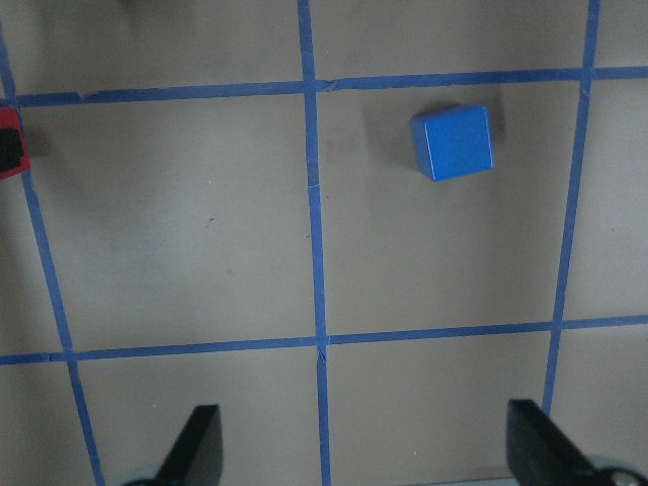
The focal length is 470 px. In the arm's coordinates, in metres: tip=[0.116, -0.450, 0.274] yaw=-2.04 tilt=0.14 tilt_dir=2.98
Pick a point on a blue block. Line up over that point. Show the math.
Blue block: pixel (453, 136)
Going straight down, the gripper lands at: (326, 232)
Gap right in the image ≈ 0.098 m
Gap up in the image ≈ 0.086 m
Image right, in the arm's axes = (cos(yaw), sin(yaw)) = (cos(-2.04), sin(-2.04)) = (-0.452, -0.892)
Image up, in the arm's axes = (-sin(yaw), cos(yaw)) = (0.892, -0.452)
Move = gap right × image right + gap up × image up = 0.098 × (-0.452, -0.892) + 0.086 × (0.892, -0.452) = (0.032, -0.126) m
Target = tip + move = (0.116, -0.450) + (0.032, -0.126) = (0.148, -0.576) m
Length of the move = √(0.032² + (-0.126)²) = 0.130 m
Lined up before the move (within 0.02 m)? 0.130 ≥ 0.02, so no
